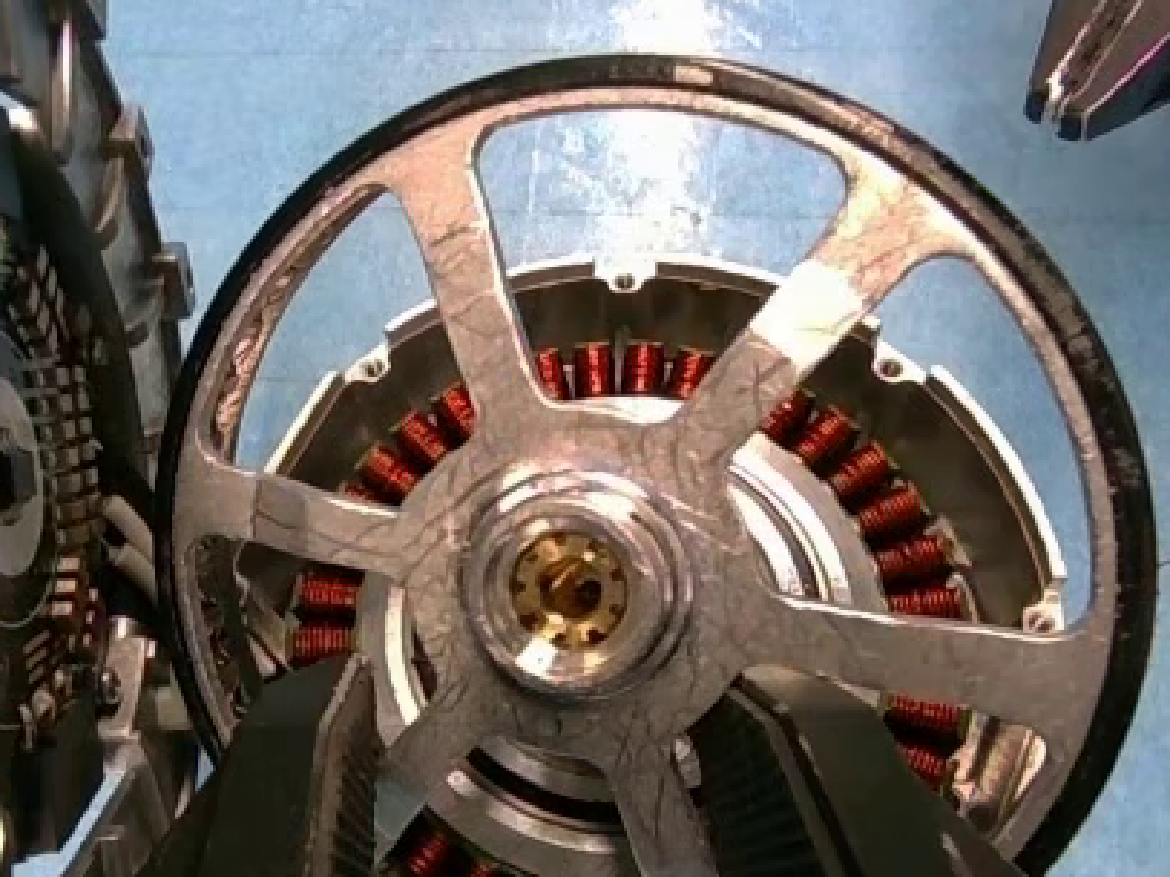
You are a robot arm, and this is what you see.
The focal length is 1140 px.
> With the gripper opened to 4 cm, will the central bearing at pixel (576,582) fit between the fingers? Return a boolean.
true
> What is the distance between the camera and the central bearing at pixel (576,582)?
Roughly 9.2 cm from the viewpoint.
